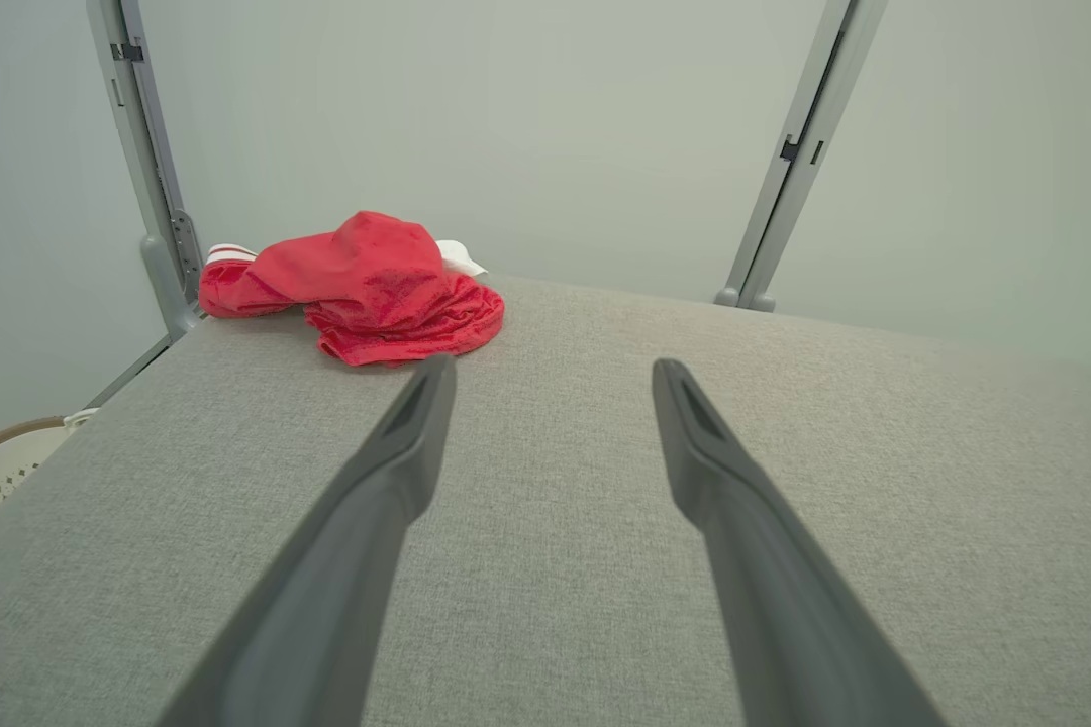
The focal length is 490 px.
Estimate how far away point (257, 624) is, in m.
0.054
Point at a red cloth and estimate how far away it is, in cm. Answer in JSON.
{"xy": [397, 309], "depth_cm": 34.3}
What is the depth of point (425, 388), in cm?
9.1
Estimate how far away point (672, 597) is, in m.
0.241
